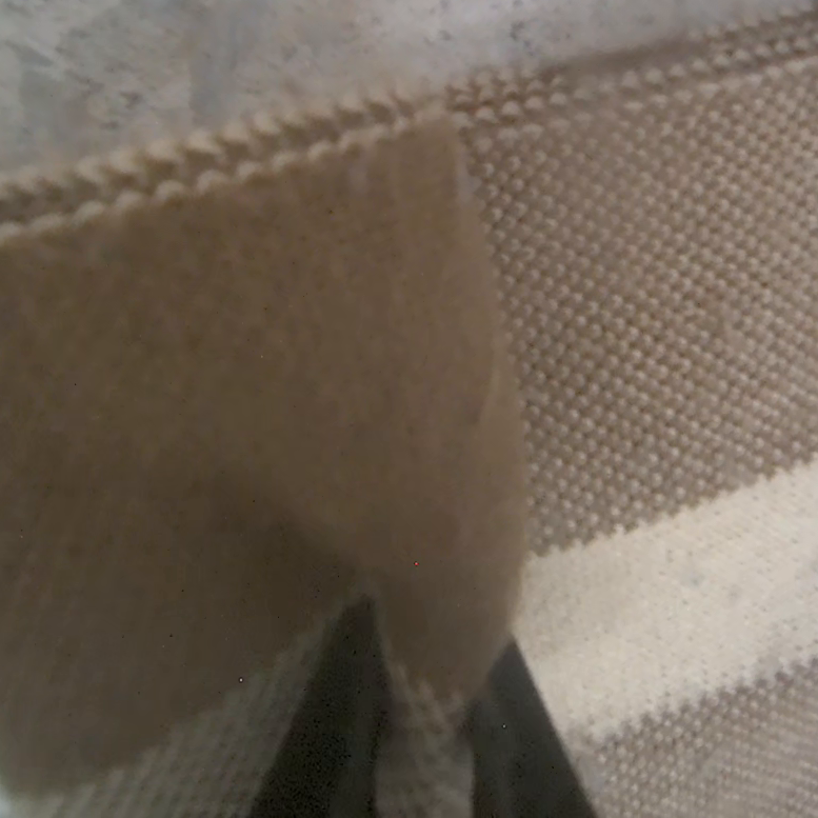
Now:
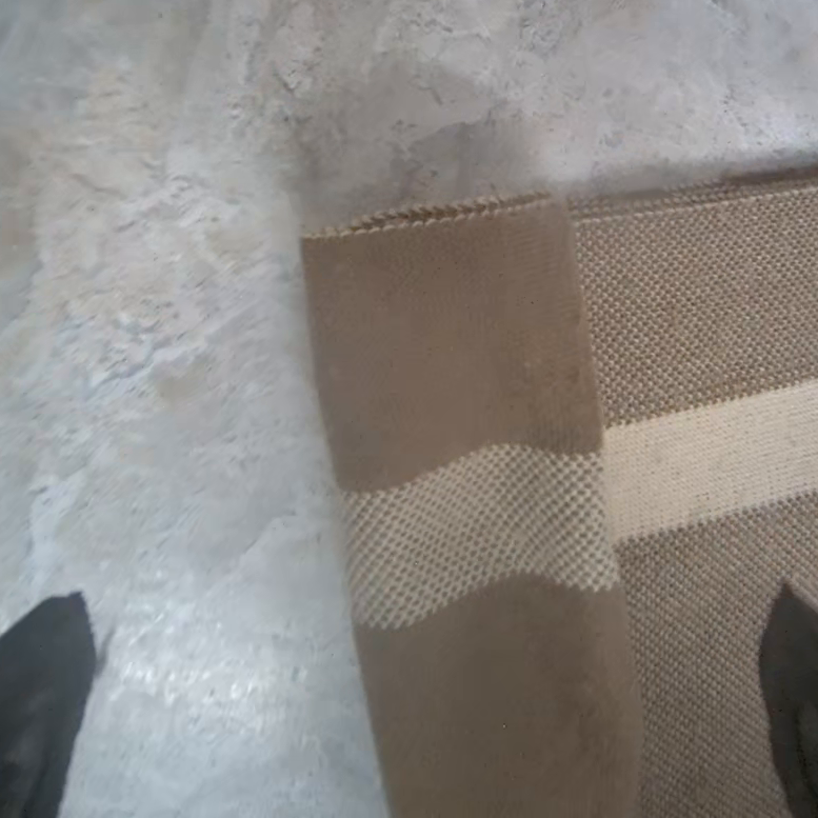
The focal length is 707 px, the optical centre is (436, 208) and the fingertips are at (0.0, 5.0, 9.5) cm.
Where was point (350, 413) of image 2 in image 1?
out of view
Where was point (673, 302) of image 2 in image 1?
[720, 287]
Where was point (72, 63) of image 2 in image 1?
out of view
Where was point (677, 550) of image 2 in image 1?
[736, 723]
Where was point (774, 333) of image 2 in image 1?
out of view
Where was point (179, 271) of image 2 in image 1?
out of view
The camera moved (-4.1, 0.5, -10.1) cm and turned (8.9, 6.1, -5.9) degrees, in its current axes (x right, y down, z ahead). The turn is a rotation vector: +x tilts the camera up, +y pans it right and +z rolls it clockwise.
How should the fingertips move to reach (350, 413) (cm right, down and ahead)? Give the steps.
In image 1: out of view, so can't triangulate
Depth ≈ 15.6 cm
Right of the camera ≈ -1.9 cm
Down from the camera ≈ 4.2 cm
Offset = (right, down, depth) - fingertips = (-1.9, 4.2, 15.6) - (0.0, 5.0, 9.5) = (-1.9, -0.8, 6.1) cm
Between the fingers? no
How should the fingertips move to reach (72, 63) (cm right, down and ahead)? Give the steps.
In image 1: out of view, so can't triangulate
Depth ≈ 15.1 cm
Right of the camera ≈ -7.8 cm
Down from the camera ≈ -2.9 cm
Offset = (right, down, depth) - fingertips = (-7.8, -2.9, 15.1) - (0.0, 5.0, 9.5) = (-7.8, -7.9, 5.6) cm
Between the fingers? no
